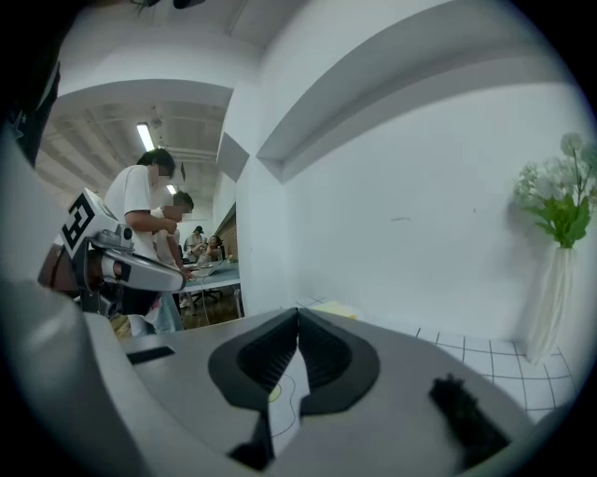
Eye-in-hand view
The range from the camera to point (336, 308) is 42.1 centimeters.
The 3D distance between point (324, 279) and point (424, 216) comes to 40.2 centimeters.
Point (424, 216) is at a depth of 26.3 centimeters.
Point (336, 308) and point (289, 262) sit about 37.5 centimeters from each other.
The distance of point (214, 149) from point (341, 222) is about 272.8 centimeters.
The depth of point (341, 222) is 46.2 centimeters.
